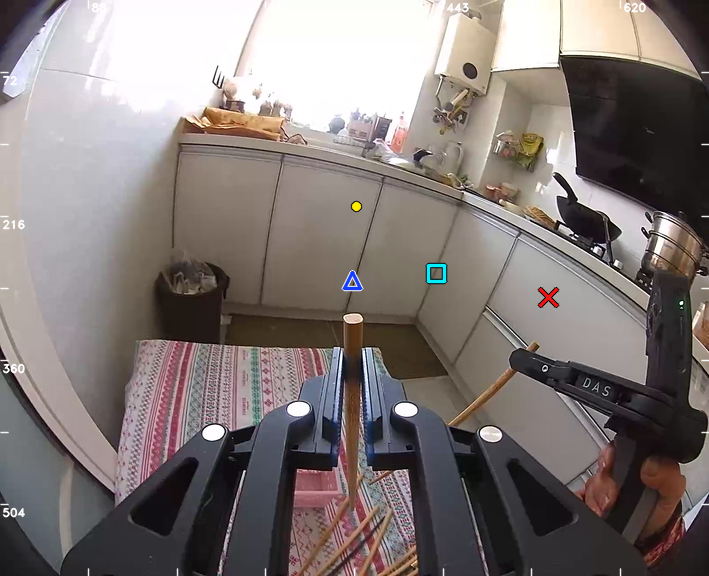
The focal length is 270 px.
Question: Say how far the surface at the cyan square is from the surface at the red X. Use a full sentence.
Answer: The surface at the red X lies at a distance from the surface at the cyan square of about 64.3 centimeters.

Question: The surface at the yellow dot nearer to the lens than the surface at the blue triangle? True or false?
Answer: true

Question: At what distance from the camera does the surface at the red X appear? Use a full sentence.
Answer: The distance from the camera to the surface at the red X is 71.5 centimeters.

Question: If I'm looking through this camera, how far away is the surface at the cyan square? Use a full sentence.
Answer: The surface at the cyan square is at a depth of 131.2 centimeters.

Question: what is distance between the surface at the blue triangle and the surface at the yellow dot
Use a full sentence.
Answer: The estimated distance from the surface at the yellow dot to the surface at the blue triangle is 33.6 centimeters.

